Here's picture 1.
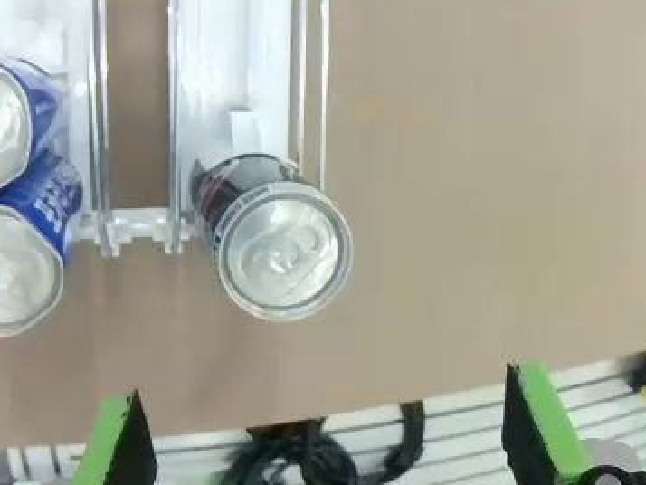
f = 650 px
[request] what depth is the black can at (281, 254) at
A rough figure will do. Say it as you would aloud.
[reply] two hundred fifty-two millimetres
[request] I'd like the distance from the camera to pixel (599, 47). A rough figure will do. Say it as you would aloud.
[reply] four hundred thirty-five millimetres
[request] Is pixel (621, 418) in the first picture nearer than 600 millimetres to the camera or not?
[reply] no
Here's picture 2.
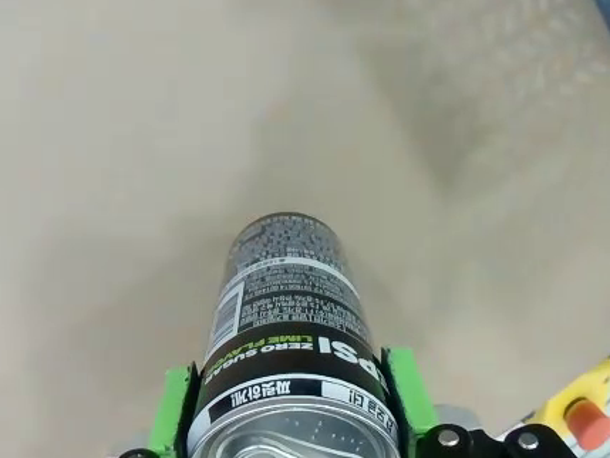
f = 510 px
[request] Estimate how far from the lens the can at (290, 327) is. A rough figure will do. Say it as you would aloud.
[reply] one hundred thirty-two millimetres
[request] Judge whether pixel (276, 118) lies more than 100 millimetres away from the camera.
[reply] yes
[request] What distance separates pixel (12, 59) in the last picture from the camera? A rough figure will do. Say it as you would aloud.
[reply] two hundred twenty-seven millimetres
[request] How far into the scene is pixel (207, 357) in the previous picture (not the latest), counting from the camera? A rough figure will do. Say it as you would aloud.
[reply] four hundred sixteen millimetres
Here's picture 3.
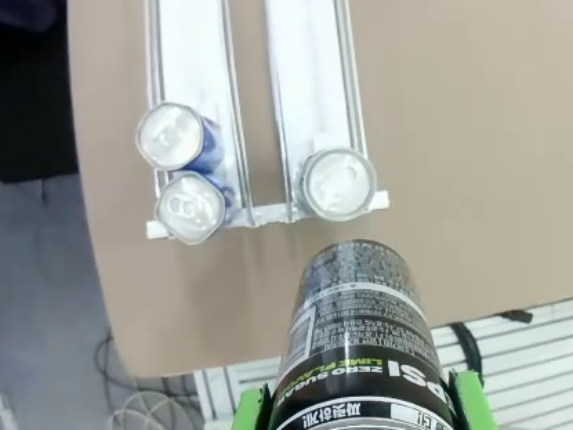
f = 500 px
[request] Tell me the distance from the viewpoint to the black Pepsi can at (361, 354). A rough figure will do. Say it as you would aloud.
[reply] one hundred twenty-three millimetres
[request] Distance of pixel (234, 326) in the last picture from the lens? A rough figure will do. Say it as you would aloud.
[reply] five hundred sixteen millimetres
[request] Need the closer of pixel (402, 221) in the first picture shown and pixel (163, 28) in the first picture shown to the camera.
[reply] pixel (163, 28) in the first picture shown
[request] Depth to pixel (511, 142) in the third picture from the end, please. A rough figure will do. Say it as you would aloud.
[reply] four hundred thirty-four millimetres
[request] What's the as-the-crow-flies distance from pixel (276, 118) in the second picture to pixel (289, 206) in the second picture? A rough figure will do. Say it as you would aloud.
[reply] forty-five millimetres
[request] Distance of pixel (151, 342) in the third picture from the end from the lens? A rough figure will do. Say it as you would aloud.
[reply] four hundred three millimetres
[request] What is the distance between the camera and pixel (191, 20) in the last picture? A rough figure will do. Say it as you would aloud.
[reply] four hundred ninety-six millimetres
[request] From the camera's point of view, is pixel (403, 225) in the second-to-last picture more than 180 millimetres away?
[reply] yes
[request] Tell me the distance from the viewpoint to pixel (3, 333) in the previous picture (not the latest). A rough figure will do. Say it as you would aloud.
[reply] two hundred sixty-nine millimetres
